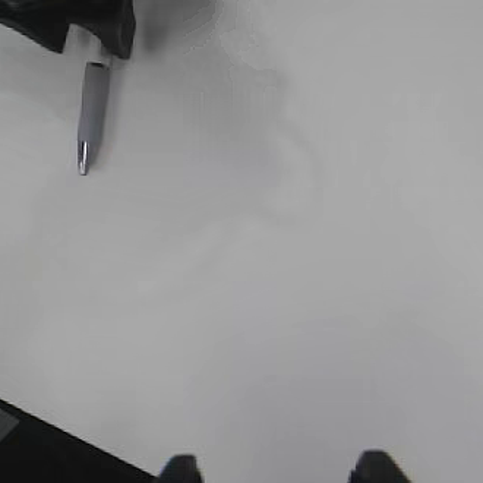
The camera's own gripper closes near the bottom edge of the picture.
Which way and how far, horizontally and vertically, to line the fingers up with the pen at [90, 119]? Reply in plain English. -> The alignment correction needed for the pen at [90, 119] in the gripper's frame is 8.7 centimeters left and 1.6 centimeters up.
how much further does the gripper need to advance to be level with the pen at [90, 119]
Reply in plain English. -> Measured along the approach axis, the fingertips are short of the pen at [90, 119] by 27.9 centimeters.
